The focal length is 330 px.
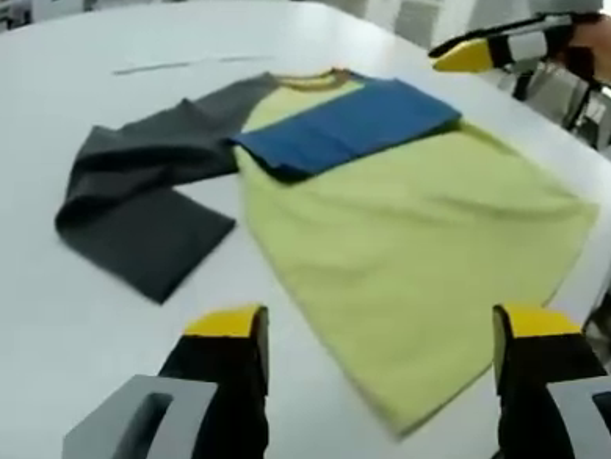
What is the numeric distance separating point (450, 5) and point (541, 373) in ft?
14.571

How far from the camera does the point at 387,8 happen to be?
101.17 inches

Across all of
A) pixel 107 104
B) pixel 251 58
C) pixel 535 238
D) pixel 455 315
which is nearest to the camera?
pixel 455 315

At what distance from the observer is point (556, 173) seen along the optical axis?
354mm

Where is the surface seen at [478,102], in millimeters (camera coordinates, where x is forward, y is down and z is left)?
(494, -219, -300)

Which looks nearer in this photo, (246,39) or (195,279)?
(195,279)

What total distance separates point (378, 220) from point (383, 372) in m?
0.126

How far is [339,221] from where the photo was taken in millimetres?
255

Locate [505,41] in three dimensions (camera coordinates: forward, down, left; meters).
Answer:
(0.203, -0.152, -0.159)

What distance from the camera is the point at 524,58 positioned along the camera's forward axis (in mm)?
204

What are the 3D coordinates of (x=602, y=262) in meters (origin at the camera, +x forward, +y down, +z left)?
(0.238, 0.050, -0.293)

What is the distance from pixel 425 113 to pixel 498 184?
14.0 cm

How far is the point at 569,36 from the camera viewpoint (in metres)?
0.182

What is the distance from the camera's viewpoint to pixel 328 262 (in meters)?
0.228

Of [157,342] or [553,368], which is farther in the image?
[157,342]

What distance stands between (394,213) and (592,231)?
0.804 ft

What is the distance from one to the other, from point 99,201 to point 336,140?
235mm

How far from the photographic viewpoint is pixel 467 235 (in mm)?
255

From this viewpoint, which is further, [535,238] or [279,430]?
[535,238]

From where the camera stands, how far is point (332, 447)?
143 millimetres

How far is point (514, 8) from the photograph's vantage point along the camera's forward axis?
10.140 feet

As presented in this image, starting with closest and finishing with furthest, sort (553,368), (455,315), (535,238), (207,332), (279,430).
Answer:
(553,368), (207,332), (279,430), (455,315), (535,238)

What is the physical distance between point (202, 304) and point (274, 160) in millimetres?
145
